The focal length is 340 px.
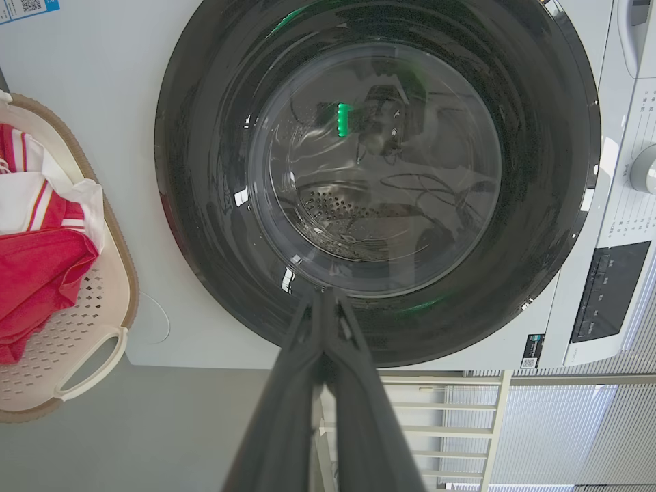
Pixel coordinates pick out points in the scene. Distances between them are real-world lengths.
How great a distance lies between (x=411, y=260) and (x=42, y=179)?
431mm

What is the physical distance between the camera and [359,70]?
1.127 ft

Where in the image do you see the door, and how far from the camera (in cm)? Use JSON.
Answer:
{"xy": [374, 171], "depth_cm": 38.6}

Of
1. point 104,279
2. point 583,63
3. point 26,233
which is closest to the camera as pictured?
point 583,63

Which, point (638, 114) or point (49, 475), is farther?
point (49, 475)

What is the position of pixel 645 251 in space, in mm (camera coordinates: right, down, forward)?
(362, 7, 360)

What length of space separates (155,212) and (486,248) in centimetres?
40.8

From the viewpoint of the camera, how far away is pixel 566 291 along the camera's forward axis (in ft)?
1.286

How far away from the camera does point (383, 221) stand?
0.405 meters

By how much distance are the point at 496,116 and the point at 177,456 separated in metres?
0.861

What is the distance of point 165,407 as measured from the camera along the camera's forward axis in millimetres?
686

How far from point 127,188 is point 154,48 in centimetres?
17.3

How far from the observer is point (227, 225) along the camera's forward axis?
389mm

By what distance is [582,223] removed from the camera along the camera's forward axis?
314 mm

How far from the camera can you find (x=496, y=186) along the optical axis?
351 millimetres

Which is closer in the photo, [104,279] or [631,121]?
[631,121]

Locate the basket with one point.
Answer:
[102, 356]

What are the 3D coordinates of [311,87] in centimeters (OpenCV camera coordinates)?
(-1.8, -17.3, 35.3)

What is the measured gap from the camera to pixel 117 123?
0.382 meters
